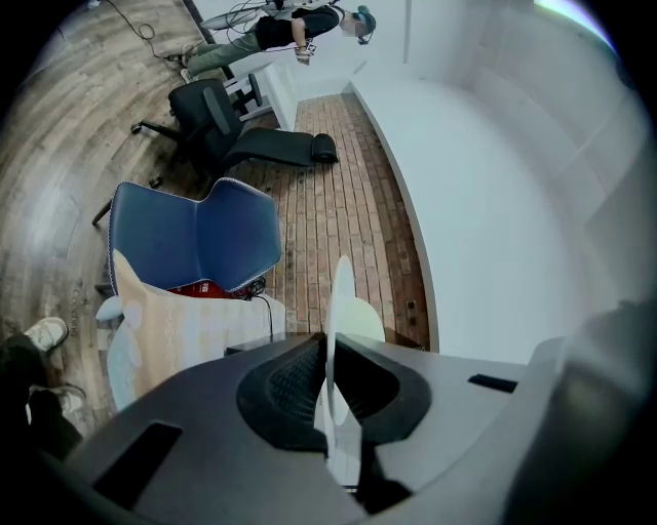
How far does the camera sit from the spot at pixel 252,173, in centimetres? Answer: 104.2 centimetres.
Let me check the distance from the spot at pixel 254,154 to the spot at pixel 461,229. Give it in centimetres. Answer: Somewhere around 111.3 centimetres.
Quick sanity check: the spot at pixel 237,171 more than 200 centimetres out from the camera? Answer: no
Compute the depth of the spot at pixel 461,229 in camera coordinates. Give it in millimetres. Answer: It's roughly 581 millimetres from the lens.
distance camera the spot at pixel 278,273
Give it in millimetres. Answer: That's 806 millimetres.
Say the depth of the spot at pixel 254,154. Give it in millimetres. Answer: It's 695 millimetres away.
